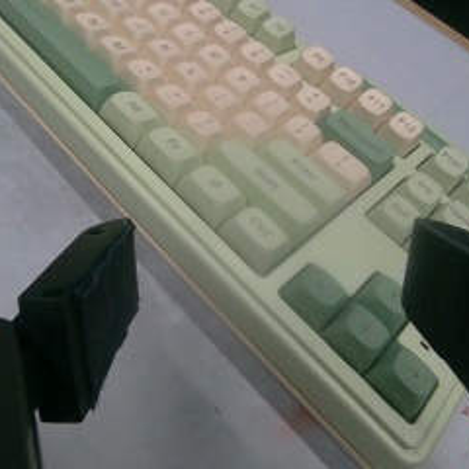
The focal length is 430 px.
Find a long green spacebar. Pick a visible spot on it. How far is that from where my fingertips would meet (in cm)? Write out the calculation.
Where the fingertips would meet: pixel (271, 259), depth ≈ 11.2 cm
Long green spacebar: pixel (53, 40), depth ≈ 17.8 cm
Forward = object depth - fingertip depth = 17.8 - 11.2 = 6.6 cm
Right of the fingertips ≈ -8.6 cm
Down from the fingertips ≈ -8.9 cm
Straight-line distance = √(forward² + right² + down²) = √(6.6² + (-8.6)² + (-8.9)²) = 14.0 cm
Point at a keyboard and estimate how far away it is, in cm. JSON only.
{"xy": [274, 170], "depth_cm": 17.2}
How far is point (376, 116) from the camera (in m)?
0.20
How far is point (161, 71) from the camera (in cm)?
18.4
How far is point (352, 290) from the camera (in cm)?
15.2
